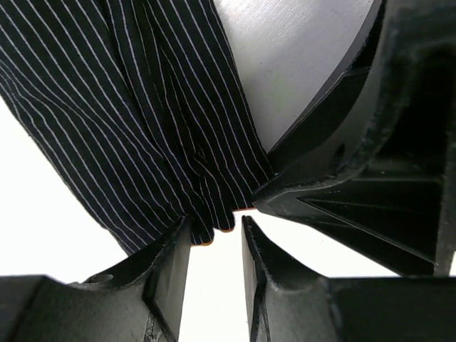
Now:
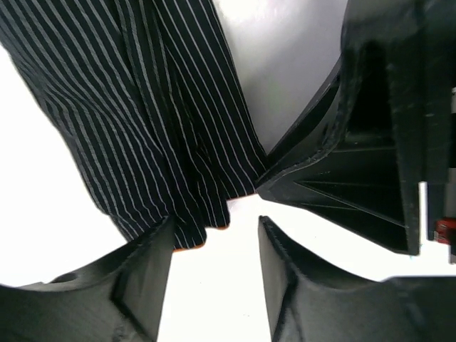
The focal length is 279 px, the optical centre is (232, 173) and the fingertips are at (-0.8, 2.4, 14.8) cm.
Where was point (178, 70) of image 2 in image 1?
[172, 70]
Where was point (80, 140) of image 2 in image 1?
[66, 150]
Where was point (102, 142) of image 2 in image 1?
[91, 151]
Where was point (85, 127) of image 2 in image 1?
[70, 135]
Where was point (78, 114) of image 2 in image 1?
[58, 122]
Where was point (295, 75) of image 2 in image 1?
[302, 68]
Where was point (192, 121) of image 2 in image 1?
[188, 126]
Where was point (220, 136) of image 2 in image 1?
[218, 140]
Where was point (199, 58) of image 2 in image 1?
[195, 57]
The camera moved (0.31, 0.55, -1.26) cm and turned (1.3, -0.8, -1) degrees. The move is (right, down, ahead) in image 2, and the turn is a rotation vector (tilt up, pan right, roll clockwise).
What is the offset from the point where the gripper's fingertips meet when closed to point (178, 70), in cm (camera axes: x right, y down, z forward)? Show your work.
Match in image 1: (172, 70)
Lens distortion: small
Without the rotation = (172, 70) rotated by (-1.3, 0.8, 1) degrees = (178, 76)
Parallax in y = 76 − 70 = 6 px, too small to triangulate
Depth by eye ≈ 13.4 cm
Right of the camera = (x − centre x) × depth ÷ focal length = (178 − 232) × 13.4 ÷ 279 = -2.6 cm
Down from the camera = (y − centre y) × depth ÷ focal length = (70 − 173) × 13.4 ÷ 279 = -4.9 cm
From the fingertips = (right, down, depth) − fingertips = (-2.6, -4.9, 13.4) − (-0.8, 2.4, 14.8) = (-1.8, -7.3, -1.4) cm
Would the fingertips close on that exact spot? no
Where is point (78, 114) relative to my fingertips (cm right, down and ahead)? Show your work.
Match in image 1: (58, 122)
Lens distortion: too large to triangulate
Depth by eye ≈ 13.2 cm
Right of the camera = (x − centre x) × depth ÷ focal length = (78 − 232) × 13.2 ÷ 279 = -7.3 cm
Down from the camera = (y − centre y) × depth ÷ focal length = (114 − 173) × 13.2 ÷ 279 = -2.8 cm
From the fingertips = (right, down, depth) − fingertips = (-7.3, -2.8, 13.2) − (-0.8, 2.4, 14.8) = (-6.5, -5.2, -1.6) cm
Would the fingertips close on that exact spot? no
